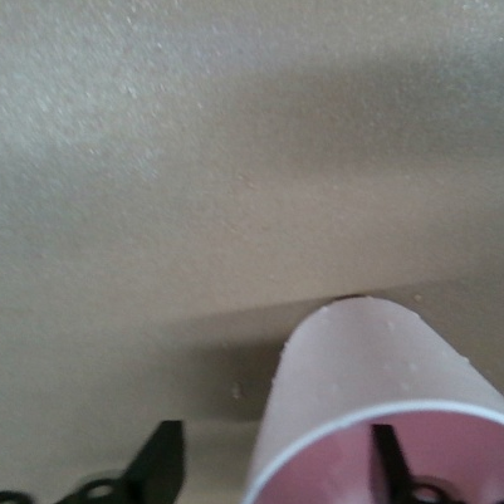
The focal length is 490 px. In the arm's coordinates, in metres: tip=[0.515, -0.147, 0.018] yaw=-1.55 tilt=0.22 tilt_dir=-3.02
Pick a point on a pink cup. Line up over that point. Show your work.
Pink cup: pixel (362, 362)
Where the gripper would land: (276, 463)
Gap right in the image ≈ 0.023 m
Gap up in the image ≈ 0.055 m
Image right, in the arm's axes = (cos(yaw), sin(yaw)) = (cos(-1.55), sin(-1.55)) = (0.021, -1.000)
Image up, in the arm's axes = (-sin(yaw), cos(yaw)) = (1.000, 0.021)
Move = gap right * image right + gap up * image up = 0.023 * (0.021, -1.000) + 0.055 * (1.000, 0.021) = (0.055, -0.022) m
Target = tip + move = (0.515, -0.147) + (0.055, -0.022) = (0.570, -0.169) m
Distance to move = sqrt(0.055^2 + (-0.022)^2) = 0.059 m
Lined up before the move (within 0.02 m)? 0.059 >= 0.02, so no
